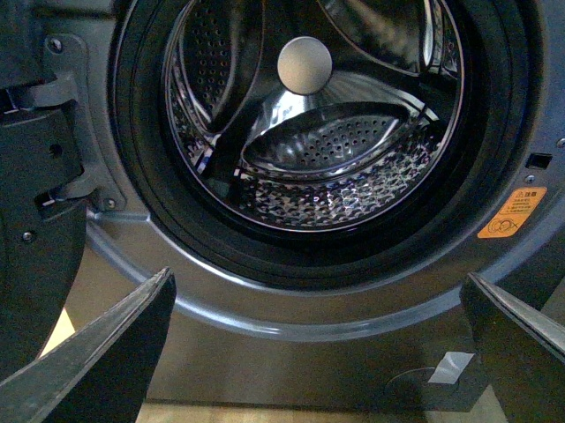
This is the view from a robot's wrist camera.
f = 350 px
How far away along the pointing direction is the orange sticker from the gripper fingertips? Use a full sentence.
To be level with the orange sticker, the gripper must still advance 0.229 m.
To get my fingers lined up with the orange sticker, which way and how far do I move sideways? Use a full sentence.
Lining my fingers up with the orange sticker takes a sideways move of 0.231 m right.
